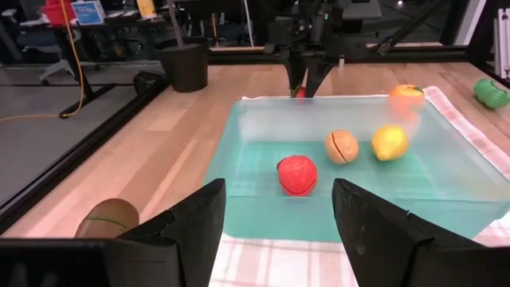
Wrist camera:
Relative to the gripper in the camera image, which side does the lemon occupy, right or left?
Right.

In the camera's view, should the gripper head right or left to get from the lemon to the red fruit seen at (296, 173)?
Left.

